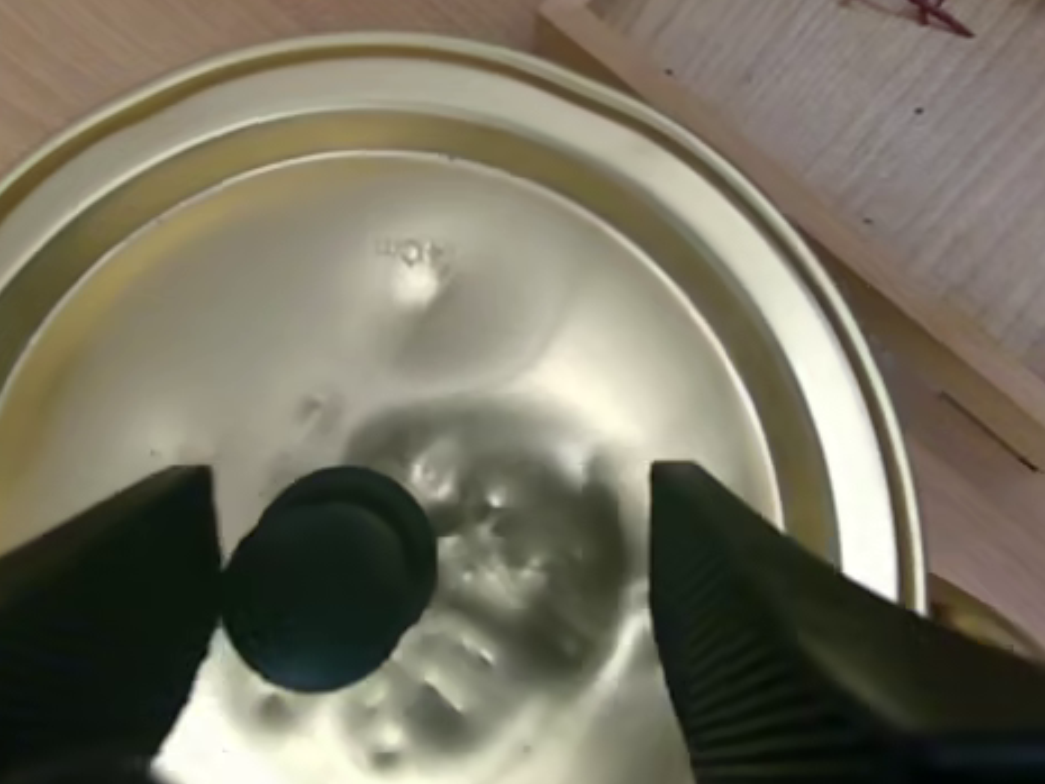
1. I need the width of the black knob near <329, 573>. In inches, please.
Just about 1 inch.
